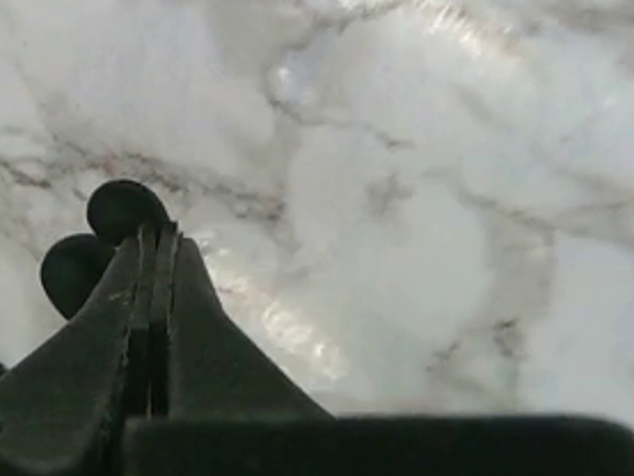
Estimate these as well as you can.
Say which is nearer to the lens: the surface at <156, 378> or the surface at <532, 300>. Format: JSON

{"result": "surface at <156, 378>"}

From where this photo was taken, how far away is the surface at <101, 179>? Use inches. Format: JSON

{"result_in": 13.4}

How far away does the surface at <149, 120> sit from the point where this was shot? Use inches. Format: JSON

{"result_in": 13.2}

How far back from the lens is the surface at <317, 106>? Use inches. Format: JSON

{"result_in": 12.6}

Could you tell me how far apart the surface at <532, 300> and the surface at <317, 106> really are? Use inches. Format: JSON

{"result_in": 3.8}

